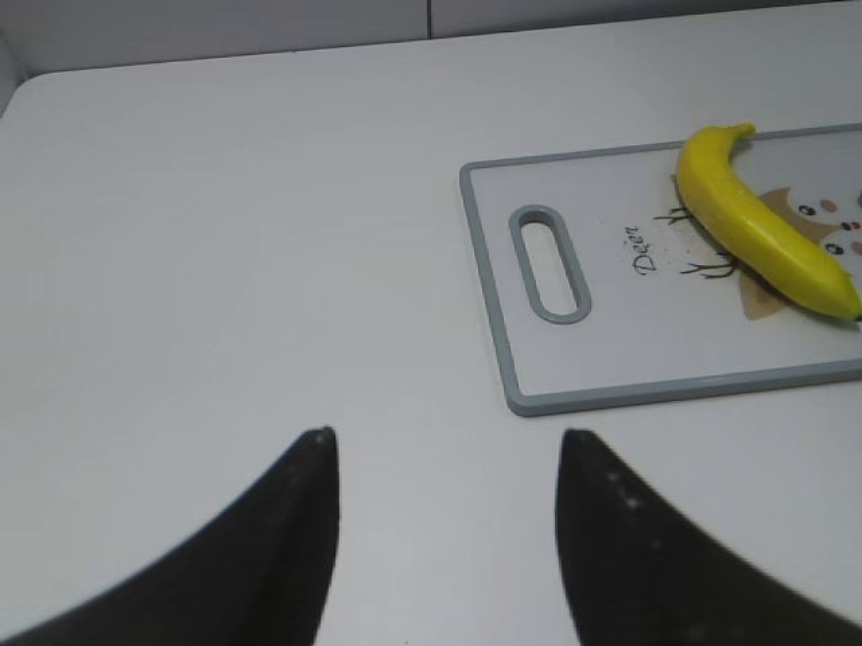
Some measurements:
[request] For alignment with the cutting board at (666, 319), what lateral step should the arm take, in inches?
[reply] right by 5.5 in
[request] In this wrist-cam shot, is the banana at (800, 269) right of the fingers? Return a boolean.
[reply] true
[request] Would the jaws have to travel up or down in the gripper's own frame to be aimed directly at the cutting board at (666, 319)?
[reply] down
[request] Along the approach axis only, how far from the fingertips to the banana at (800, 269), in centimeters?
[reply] 27.7 cm
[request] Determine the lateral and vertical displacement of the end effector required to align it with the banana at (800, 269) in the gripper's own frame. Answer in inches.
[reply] right by 8.4 in, then down by 1.9 in
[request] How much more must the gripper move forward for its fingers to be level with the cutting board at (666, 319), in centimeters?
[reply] 28.1 cm
